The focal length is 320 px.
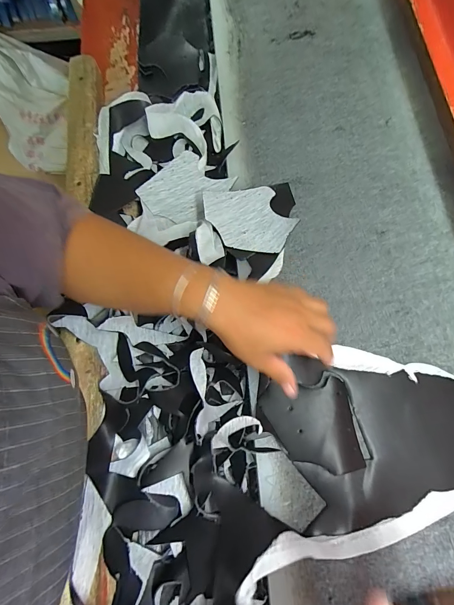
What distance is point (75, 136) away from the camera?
1.501ft

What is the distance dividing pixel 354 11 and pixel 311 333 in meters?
0.61

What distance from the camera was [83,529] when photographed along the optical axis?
343 millimetres

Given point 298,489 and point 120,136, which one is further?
point 120,136

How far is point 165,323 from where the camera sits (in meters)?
0.43

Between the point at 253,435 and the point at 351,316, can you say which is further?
the point at 351,316

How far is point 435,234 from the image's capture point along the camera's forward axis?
448mm

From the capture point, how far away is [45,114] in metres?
1.27

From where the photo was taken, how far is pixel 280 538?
319 mm

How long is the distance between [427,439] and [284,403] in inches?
6.80

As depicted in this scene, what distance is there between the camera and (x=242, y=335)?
0.979 feet

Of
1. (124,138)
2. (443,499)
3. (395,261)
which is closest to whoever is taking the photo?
(443,499)

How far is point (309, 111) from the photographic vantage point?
0.51 metres

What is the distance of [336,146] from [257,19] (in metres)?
0.28

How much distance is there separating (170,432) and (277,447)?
0.437 feet

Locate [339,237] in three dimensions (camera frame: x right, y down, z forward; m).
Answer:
(0.159, -0.093, 0.452)

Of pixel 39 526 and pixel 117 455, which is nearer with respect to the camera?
pixel 39 526

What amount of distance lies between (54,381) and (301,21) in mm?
687

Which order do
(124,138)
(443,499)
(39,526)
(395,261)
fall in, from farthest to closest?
1. (124,138)
2. (395,261)
3. (443,499)
4. (39,526)

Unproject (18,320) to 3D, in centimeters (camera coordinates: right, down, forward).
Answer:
(-16.1, 1.4, 24.6)

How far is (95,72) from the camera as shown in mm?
503

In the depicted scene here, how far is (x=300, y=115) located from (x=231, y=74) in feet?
0.45

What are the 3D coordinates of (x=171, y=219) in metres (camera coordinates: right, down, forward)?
(-0.083, -0.125, 0.478)
